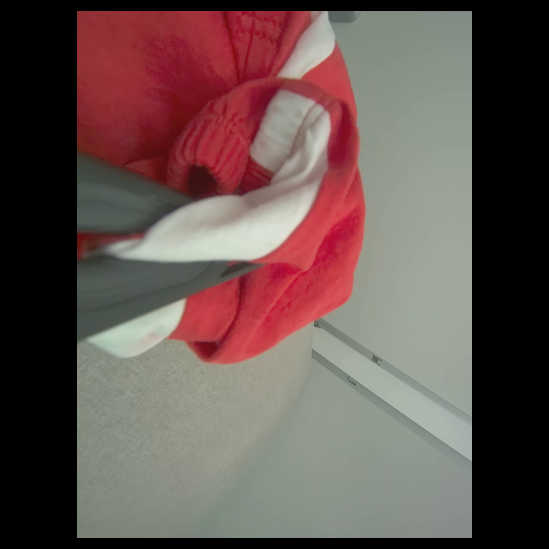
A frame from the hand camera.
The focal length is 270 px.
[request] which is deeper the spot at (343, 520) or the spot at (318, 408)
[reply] the spot at (318, 408)
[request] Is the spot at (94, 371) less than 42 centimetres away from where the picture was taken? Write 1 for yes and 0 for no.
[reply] 1
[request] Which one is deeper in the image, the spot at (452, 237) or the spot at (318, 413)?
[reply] the spot at (318, 413)
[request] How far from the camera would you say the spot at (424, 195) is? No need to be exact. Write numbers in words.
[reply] fifty-three centimetres
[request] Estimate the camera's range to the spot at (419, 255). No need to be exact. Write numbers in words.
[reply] sixty-four centimetres
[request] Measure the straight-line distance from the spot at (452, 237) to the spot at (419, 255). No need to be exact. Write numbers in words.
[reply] ten centimetres
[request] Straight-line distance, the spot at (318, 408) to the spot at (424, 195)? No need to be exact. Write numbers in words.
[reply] seventy-three centimetres
